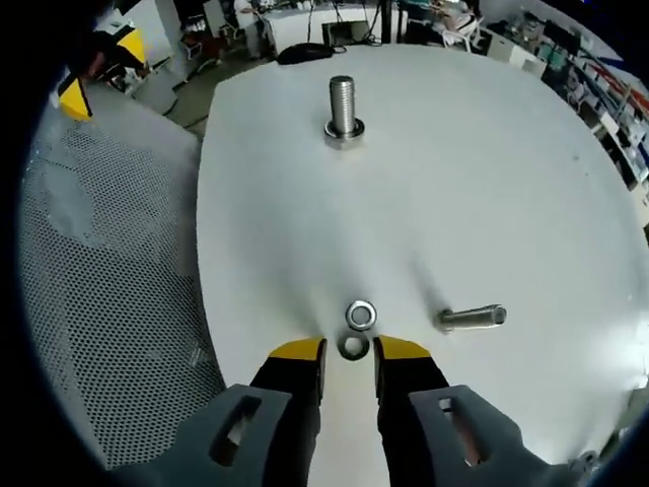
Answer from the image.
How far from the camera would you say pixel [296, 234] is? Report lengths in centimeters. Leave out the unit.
14.8
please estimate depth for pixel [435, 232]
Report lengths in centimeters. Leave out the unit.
14.4
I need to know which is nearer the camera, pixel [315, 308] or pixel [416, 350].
pixel [416, 350]
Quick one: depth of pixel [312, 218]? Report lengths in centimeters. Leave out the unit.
15.2
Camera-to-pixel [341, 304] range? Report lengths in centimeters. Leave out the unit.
12.9
